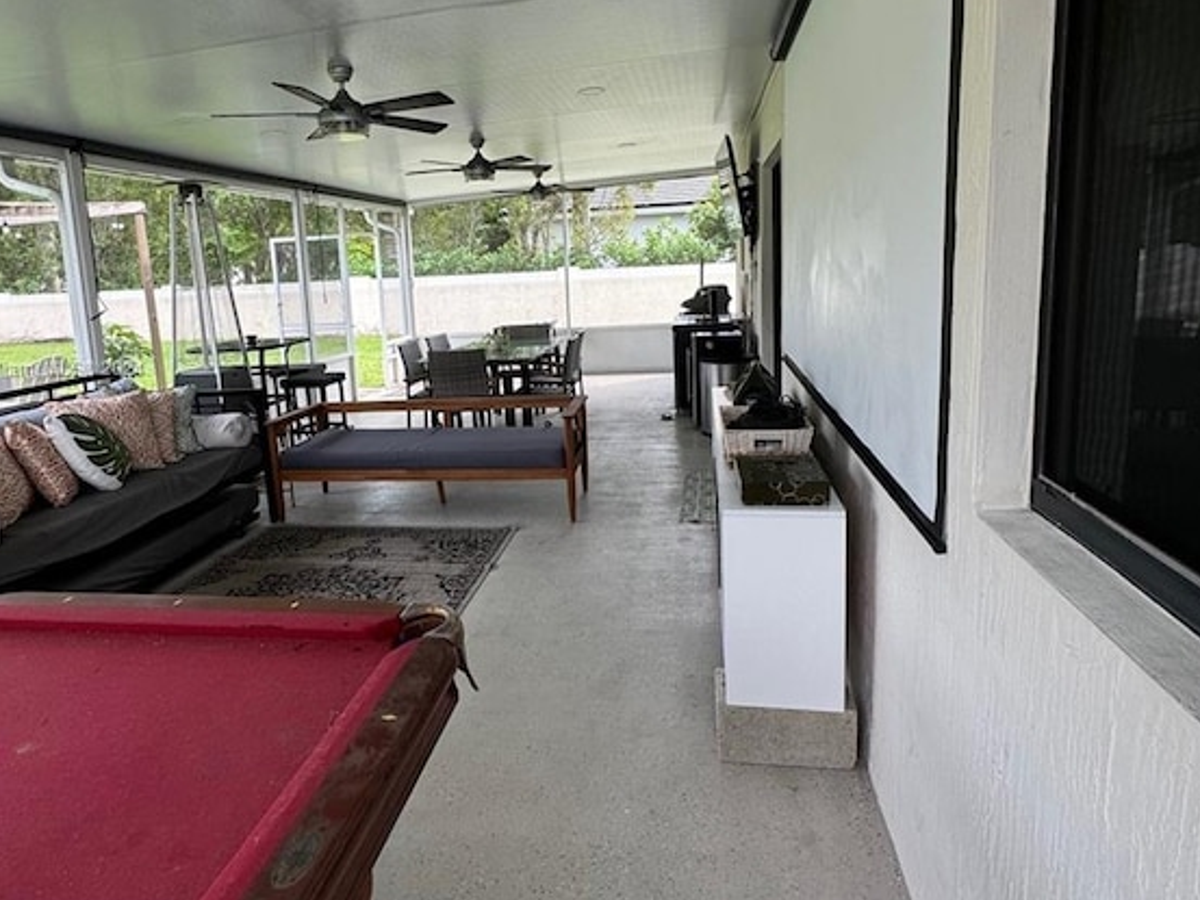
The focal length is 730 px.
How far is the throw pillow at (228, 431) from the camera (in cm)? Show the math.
Edge pixels: (193, 433), (256, 428)
Real span ≈ 38.6 cm
Span in pixels = √((256 − 193)² + (433 − 428)²) = 63 px
Depth = focal length × real span / span in pixels = 730 × 38.6 / 63 = 447.3 cm
